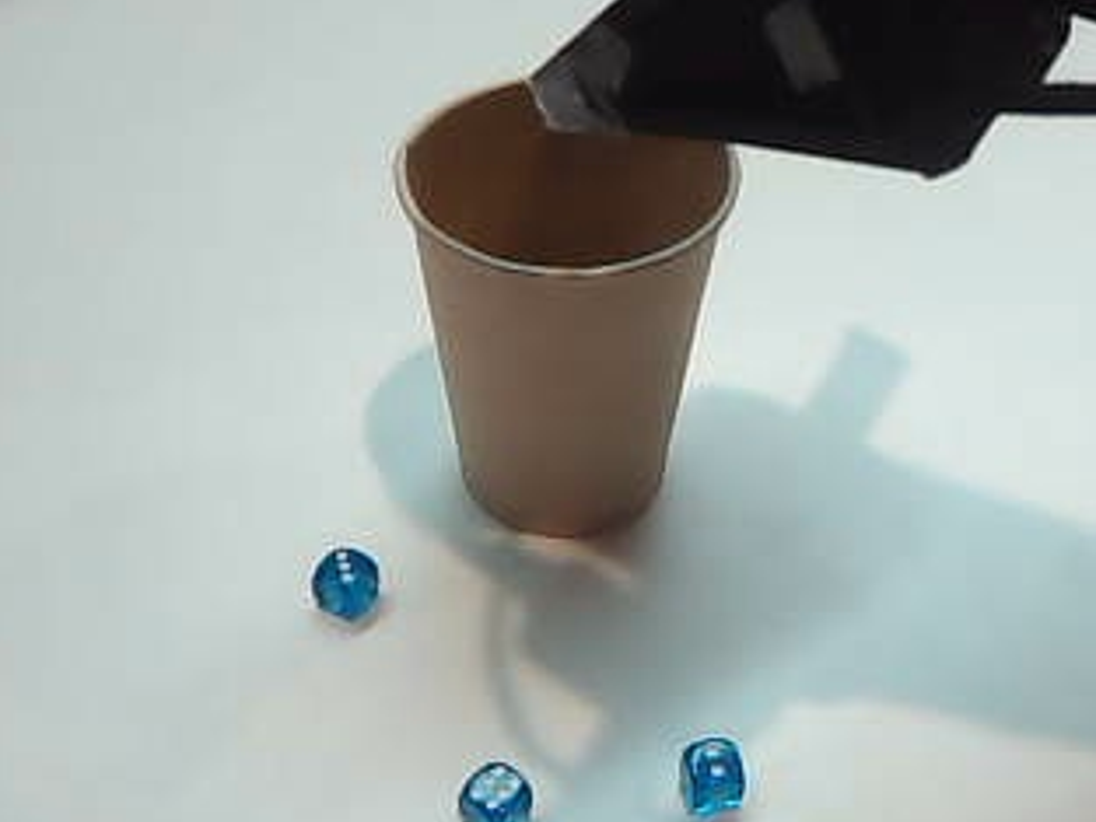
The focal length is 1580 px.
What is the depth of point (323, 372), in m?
0.426
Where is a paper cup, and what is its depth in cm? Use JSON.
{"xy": [565, 239], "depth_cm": 39.5}
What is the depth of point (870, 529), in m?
0.397
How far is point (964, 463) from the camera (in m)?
0.416
